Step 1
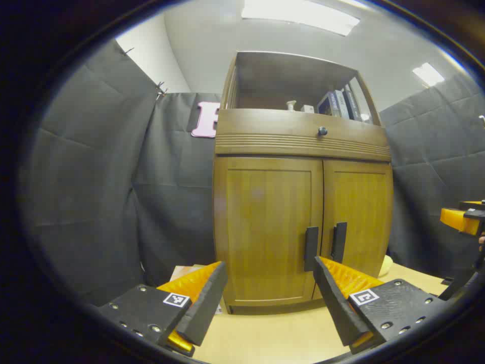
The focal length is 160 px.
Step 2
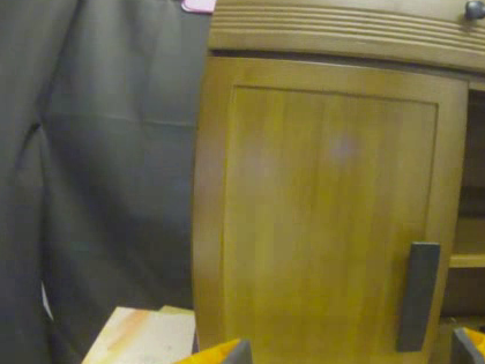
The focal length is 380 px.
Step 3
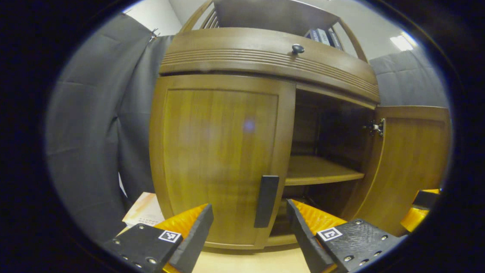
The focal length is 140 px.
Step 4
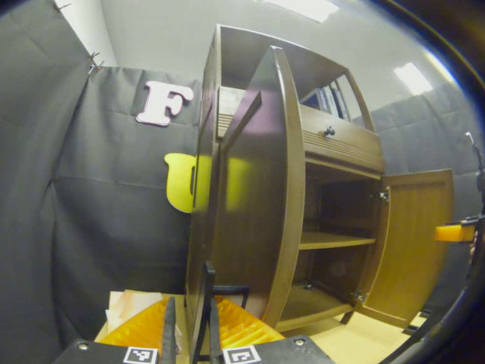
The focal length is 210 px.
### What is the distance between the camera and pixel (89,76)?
76.0 cm

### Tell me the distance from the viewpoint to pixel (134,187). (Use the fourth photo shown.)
78.2 cm

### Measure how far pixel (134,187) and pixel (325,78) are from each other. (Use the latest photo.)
109.4 cm

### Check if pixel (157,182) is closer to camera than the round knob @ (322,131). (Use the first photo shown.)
No

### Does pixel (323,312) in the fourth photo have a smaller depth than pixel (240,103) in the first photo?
Yes

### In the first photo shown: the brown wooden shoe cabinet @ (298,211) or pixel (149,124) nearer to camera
The brown wooden shoe cabinet @ (298,211)

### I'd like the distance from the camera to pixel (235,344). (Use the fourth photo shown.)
6.5 cm

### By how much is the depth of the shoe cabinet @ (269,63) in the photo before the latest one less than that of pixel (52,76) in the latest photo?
22.2 cm

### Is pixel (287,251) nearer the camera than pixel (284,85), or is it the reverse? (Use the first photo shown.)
Pixel (287,251)

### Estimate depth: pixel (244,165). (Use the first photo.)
39.2 cm

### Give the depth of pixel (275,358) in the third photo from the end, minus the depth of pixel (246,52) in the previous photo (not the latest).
18.3 cm

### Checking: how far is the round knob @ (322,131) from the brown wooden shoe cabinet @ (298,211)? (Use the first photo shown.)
25.3 cm

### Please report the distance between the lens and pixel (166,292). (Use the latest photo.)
74.6 cm

